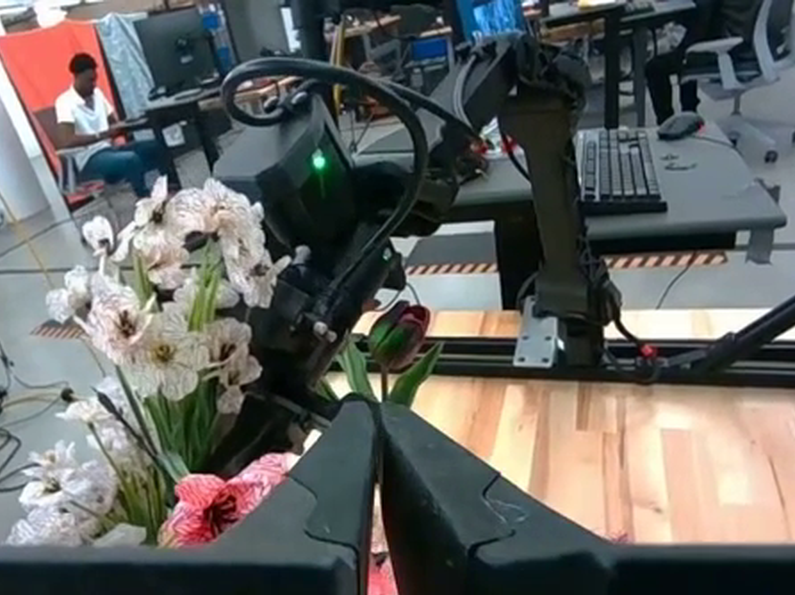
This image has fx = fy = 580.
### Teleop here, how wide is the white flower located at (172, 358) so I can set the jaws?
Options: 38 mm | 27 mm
27 mm

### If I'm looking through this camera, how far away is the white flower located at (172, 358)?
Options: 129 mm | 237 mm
237 mm

